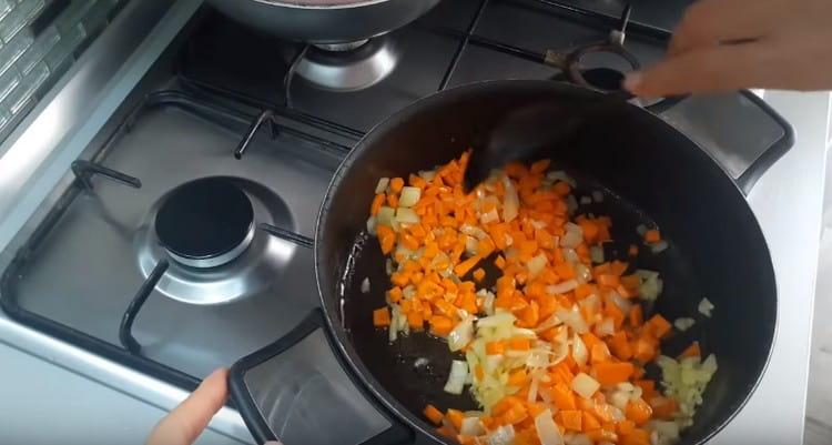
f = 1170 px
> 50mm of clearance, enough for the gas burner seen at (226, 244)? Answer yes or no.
no
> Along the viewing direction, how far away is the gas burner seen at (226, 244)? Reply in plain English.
That's 776mm.
